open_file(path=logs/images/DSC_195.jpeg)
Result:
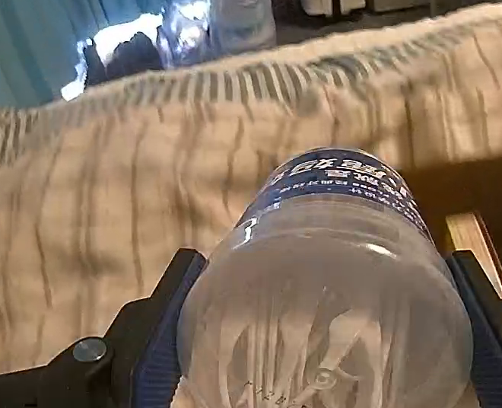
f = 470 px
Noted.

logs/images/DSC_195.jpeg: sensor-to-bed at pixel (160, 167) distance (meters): 0.45
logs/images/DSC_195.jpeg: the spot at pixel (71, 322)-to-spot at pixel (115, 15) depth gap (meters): 1.90
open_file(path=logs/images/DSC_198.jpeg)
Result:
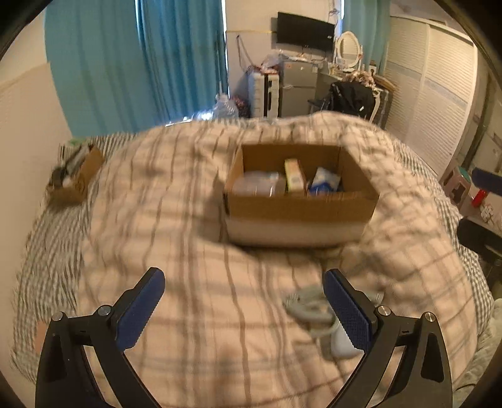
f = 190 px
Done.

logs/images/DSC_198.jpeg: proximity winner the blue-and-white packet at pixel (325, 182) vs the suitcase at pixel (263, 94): blue-and-white packet
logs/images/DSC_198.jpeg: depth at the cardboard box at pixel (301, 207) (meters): 0.23
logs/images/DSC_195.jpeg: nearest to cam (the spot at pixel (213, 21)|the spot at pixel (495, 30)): spot at pixel (495, 30)
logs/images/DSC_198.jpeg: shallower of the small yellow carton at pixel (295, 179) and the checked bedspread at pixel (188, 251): checked bedspread
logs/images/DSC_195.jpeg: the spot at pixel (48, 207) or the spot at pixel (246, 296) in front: spot at pixel (246, 296)
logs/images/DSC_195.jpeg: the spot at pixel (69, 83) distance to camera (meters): 1.97
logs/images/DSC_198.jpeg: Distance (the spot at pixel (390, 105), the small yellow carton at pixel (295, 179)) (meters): 2.79
